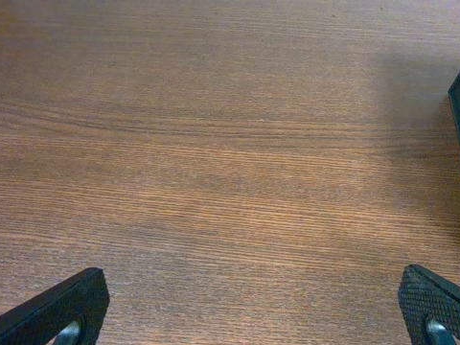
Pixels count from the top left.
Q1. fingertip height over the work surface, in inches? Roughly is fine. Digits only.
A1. 4

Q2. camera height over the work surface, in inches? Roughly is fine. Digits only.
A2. 8

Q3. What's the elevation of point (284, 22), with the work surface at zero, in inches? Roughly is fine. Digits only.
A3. 0

